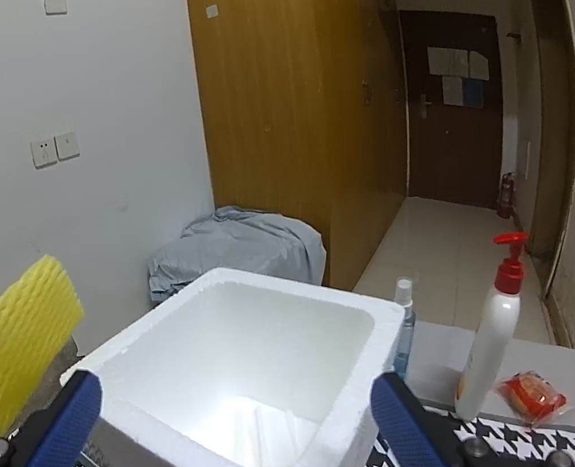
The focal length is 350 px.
The z-distance from the camera to the spot at pixel (169, 388) is 0.25 meters.
The estimated depth of the spot at pixel (468, 195) from the camera is 3.44 meters.
The segment joining the spot at pixel (456, 235) and the spot at pixel (502, 94) has a length of 1.67 meters.
The camera is separated from the spot at pixel (228, 154) by 1.57 meters.
The spot at pixel (275, 250) sits 1.29 meters from the camera.
